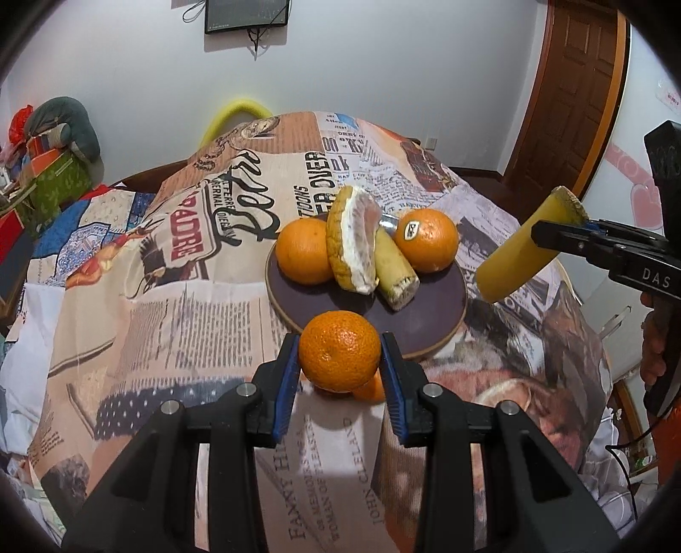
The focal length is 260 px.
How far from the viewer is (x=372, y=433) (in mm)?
153

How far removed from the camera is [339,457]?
138 millimetres

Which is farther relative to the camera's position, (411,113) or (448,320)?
(411,113)

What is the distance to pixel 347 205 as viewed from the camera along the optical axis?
0.220 meters

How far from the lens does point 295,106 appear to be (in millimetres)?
1201

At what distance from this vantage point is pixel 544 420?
147 millimetres

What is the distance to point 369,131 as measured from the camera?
0.587 m

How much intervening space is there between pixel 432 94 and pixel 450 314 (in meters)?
1.716

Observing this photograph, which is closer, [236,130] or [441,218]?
[441,218]

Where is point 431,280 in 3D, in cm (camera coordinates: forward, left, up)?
(25.9, -9.3, -0.7)

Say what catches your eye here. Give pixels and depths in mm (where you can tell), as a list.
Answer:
- dark round plate [425,327]: 214 mm
- wooden door [570,93]
- mandarin [339,355]: 101 mm
- pomelo wedge [353,244]: 206 mm
- newspaper-print cloth [178,306]: 195 mm

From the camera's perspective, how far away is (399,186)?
15.81 inches

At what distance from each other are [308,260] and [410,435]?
169 mm

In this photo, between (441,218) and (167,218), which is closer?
(441,218)

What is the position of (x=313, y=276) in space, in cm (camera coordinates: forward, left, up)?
(22.2, 2.3, -0.2)

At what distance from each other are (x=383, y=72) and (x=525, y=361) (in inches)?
62.21

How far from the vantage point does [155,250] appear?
248mm

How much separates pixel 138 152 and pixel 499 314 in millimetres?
1669
